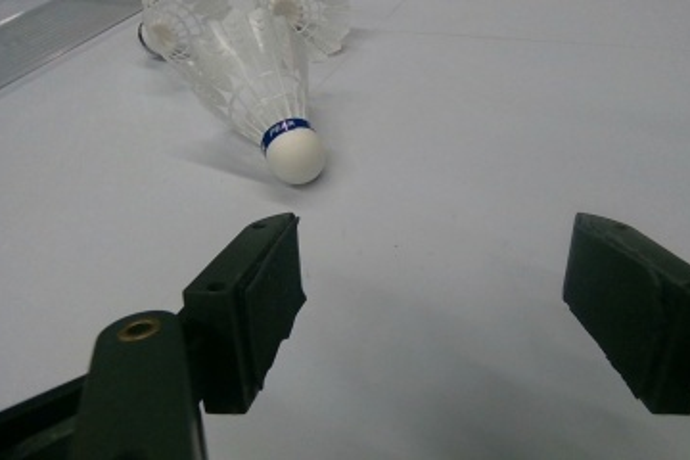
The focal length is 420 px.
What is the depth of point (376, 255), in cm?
16.0
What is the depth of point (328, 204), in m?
0.182
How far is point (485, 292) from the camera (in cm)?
14.4
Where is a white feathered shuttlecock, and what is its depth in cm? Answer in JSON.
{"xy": [240, 62], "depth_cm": 18.7}
